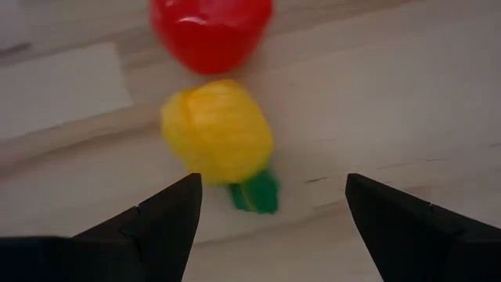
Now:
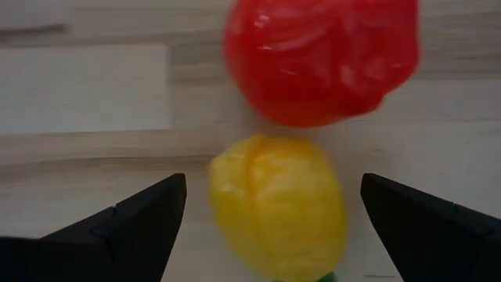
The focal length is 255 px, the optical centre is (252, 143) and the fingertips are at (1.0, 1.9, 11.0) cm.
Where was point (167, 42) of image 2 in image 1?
[112, 40]
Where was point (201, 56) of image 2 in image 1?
[141, 44]
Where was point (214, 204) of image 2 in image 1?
[170, 135]
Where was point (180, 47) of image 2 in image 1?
[123, 41]
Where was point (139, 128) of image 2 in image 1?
[107, 108]
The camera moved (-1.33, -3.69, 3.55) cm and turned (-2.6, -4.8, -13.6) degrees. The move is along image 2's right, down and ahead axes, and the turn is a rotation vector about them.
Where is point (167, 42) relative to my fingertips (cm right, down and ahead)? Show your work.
Match in image 1: (112, 40)
Lens distortion: small
Without the rotation = (112, 40) rotated by (2.6, 4.8, 13.6) degrees = (164, 3)
Disparity in y = 3 − 42 = -39 px
Pixels from centre = 3 − 143 = -140 px
Depth = (focal length × move down − pixels from centre × move ahead) / disparity = (255 × (-3.69) − (-140) × 3.55) / (-39) = (-940.95 − (-497)) / (-39) = -443.95 / (-39) = 11.4 cm
Right of the camera = (x − centre x) × depth / focal length = (167 − 252) × 11.4 / 255 = -3.8 cm
Down from the camera = (y − centre y) × depth / focal length = (42 − 143) × 11.4 / 255 = -4.5 cm
From the fingertips = (right, down, depth) − fingertips = (-3.8, -4.5, 11.4) − (1.0, 1.9, 11.0) = (-4.8, -6.4, 0.4) cm
Would closing now pinch that exact spot? no
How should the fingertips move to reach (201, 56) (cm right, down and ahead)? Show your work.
Match in image 1: (141, 44)
Lens distortion: small
Without the rotation = (141, 44) rotated by (2.6, 4.8, 13.6) degrees = (191, 13)
Disparity in y = 13 − 56 = -43 px
Pixels from centre = 13 − 143 = -130 px
Depth = (focal length × move down − pixels from centre × move ahead) / disparity = (255 × (-3.69) − (-130) × 3.55) / (-43) = (-940.95 − (-461.5)) / (-43) = -479.45 / (-43) = 11.2 cm
Right of the camera = (x − centre x) × depth / focal length = (201 − 252) × 11.2 / 255 = -2.2 cm
Down from the camera = (y − centre y) × depth / focal length = (56 − 143) × 11.2 / 255 = -3.8 cm
From the fingertips = (right, down, depth) − fingertips = (-2.2, -3.8, 11.2) − (1.0, 1.9, 11.0) = (-3.2, -5.7, 0.2) cm
Would closing now pinch that exact spot? no
